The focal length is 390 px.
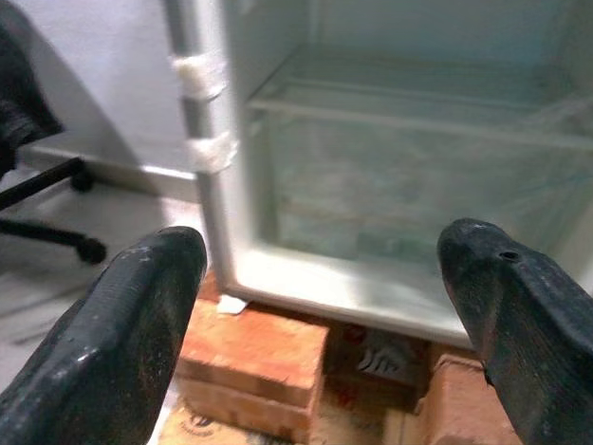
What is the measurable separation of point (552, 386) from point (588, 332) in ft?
0.04

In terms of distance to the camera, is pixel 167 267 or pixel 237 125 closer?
pixel 167 267

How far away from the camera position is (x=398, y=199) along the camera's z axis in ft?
1.56

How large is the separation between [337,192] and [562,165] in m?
0.24

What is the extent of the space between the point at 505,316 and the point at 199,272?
0.07 metres

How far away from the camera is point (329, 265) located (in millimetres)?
555

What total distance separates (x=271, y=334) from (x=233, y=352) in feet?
0.18

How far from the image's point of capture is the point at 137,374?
0.06 metres

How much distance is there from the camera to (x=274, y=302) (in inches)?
20.85

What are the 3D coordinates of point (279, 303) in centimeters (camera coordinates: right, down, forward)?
(-2.3, 11.0, 52.8)

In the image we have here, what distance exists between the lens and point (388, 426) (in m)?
0.62

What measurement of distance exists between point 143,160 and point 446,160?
0.82 m

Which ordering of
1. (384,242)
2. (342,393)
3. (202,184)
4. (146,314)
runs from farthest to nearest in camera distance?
(342,393) > (384,242) > (202,184) > (146,314)

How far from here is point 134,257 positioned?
7.3cm

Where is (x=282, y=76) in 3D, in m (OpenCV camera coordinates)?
(-0.019, -0.199, 0.524)

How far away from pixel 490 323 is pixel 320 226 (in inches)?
18.07

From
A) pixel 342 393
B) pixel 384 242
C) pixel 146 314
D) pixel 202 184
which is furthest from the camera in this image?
pixel 342 393

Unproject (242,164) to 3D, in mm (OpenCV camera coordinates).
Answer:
(-64, -69, 458)

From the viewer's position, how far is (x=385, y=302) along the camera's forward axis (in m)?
0.51

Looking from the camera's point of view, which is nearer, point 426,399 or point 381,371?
point 426,399

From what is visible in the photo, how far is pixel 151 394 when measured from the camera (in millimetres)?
71

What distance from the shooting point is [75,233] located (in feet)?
2.74
